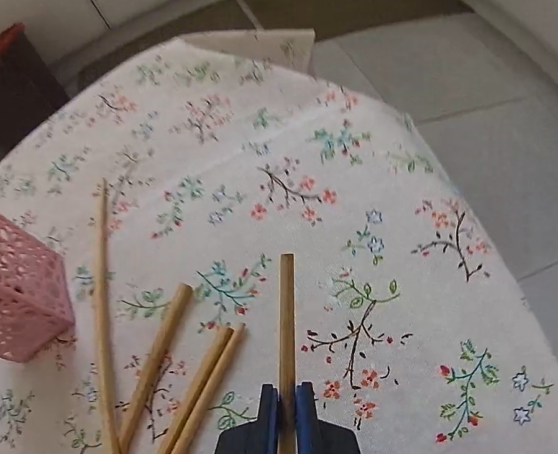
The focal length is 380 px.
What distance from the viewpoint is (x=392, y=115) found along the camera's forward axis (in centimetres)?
27.8

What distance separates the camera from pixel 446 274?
196 millimetres

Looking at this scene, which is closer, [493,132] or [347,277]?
[347,277]

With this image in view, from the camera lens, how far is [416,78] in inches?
25.34

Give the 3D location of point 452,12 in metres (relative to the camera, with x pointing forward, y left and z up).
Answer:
(0.746, -0.397, 0.536)

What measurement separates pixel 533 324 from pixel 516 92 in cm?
59.9

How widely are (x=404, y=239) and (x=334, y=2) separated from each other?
855mm

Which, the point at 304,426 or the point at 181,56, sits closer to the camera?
the point at 304,426

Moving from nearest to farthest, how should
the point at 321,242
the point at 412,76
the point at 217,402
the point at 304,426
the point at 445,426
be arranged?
the point at 304,426
the point at 445,426
the point at 217,402
the point at 321,242
the point at 412,76

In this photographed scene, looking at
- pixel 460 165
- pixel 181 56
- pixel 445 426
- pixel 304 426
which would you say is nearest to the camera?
pixel 304 426

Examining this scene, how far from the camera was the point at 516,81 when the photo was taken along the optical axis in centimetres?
60.2

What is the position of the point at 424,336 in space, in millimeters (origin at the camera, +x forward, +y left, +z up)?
(183, -76, -54)

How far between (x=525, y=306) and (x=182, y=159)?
0.26 meters

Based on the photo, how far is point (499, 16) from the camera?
2.105 ft

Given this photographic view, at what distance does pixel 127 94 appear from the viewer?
0.34m

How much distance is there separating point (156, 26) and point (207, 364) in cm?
106.0

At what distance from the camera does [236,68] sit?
323mm

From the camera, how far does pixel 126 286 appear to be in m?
0.24

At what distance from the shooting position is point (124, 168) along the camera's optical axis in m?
0.30

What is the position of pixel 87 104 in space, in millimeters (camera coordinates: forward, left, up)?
(348, 194, 134)

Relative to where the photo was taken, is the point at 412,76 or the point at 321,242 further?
the point at 412,76

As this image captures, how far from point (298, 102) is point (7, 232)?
23.5 centimetres

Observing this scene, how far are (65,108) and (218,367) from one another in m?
0.33
